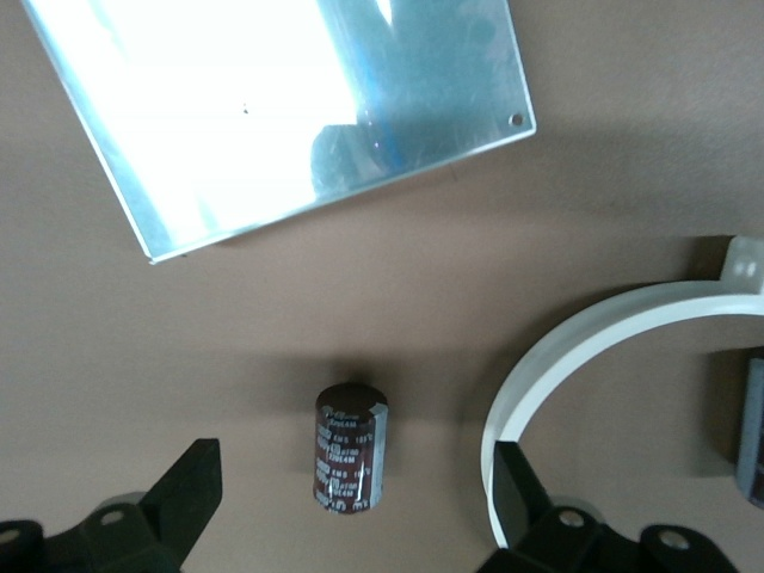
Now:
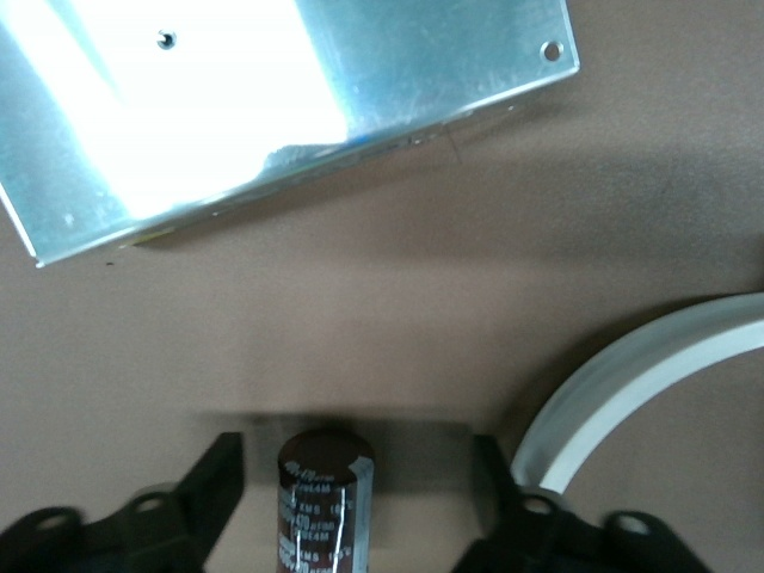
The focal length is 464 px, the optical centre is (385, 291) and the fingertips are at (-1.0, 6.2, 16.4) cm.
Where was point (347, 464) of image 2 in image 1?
[368, 408]
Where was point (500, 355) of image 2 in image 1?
[485, 326]
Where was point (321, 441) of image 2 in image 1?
[349, 391]
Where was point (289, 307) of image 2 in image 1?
[322, 289]
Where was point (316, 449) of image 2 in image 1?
[345, 397]
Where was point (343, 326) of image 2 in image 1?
[364, 304]
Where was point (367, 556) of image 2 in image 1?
[381, 474]
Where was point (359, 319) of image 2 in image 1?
[377, 299]
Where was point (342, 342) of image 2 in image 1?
[363, 316]
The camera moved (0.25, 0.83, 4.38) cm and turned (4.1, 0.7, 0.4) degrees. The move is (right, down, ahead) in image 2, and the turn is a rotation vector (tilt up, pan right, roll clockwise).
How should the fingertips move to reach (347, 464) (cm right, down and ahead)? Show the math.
Match in image 1: (368, 408)
Lens distortion: small
Without the rotation = (368, 408) rotated by (-4.1, -0.7, -0.4) degrees = (363, 444)
Parallax in y = 444 - 464 = -20 px
Pixels from centre = 444 - 291 = 153 px
Depth = (focal length · move down - pixels from centre · move ahead) / parallax = (464 · 0.83 - 153 · 4.38) / (-20) = (385.12 - 670.14) / (-20) = -285.02 / (-20) = 14.3 cm
Right of the camera = (x - centre x) · depth / focal length = (347 - 385) · 14.3 / 464 = -1.2 cm
Down from the camera = (y - centre y) · depth / focal length = (464 - 291) · 14.3 / 464 = 5.3 cm
From the fingertips = (right, down, depth) - fingertips = (-1.2, 5.3, 14.3) - (-1.0, 6.2, 16.4) = (-0.2, -0.9, -2.1) cm
Between the fingers? maybe
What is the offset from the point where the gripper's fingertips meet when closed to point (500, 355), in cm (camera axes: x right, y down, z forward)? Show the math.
Match in image 1: (485, 326)
Lens distortion: small
Without the rotation = (485, 326) rotated by (-4.1, -0.7, -0.4) degrees = (480, 359)
Parallax in x = 480 - 500 = -20 px
Pixels from centre = 480 - 385 = 95 px
Depth = (focal length · move right - pixels from centre · move ahead) / parallax = (464 · 0.25 - 95 · 4.38) / (-20) = (116 - 416.1) / (-20) = -300.1 / (-20) = 15.0 cm
Right of the camera = (x - centre x) · depth / focal length = (500 - 385) · 15.0 / 464 = 3.7 cm
Down from the camera = (y - centre y) · depth / focal length = (355 - 291) · 15.0 / 464 = 2.1 cm
From the fingertips = (right, down, depth) - fingertips = (3.7, 2.1, 15.0) - (-1.0, 6.2, 16.4) = (4.7, -4.1, -1.4) cm
Between the fingers? no
